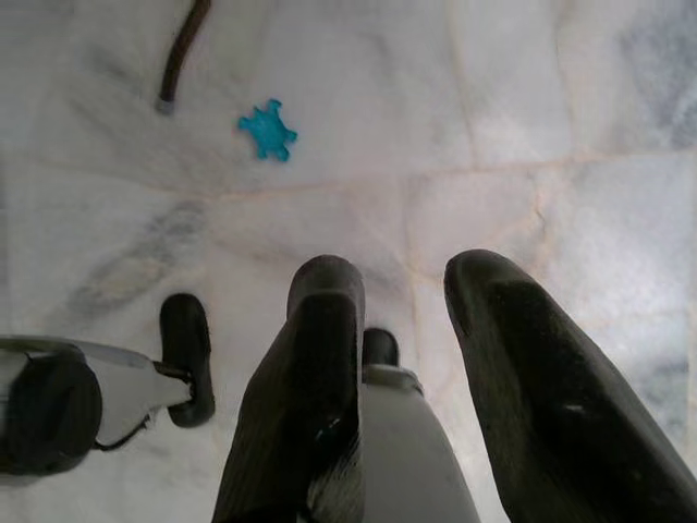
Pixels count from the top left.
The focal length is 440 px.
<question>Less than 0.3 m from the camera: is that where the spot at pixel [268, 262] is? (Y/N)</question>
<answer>N</answer>
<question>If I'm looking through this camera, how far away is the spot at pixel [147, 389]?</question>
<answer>Around 0.453 m</answer>
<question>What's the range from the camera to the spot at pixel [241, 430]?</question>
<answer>Around 0.066 m</answer>
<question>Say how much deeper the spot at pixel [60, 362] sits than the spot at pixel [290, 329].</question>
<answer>Around 0.247 m</answer>
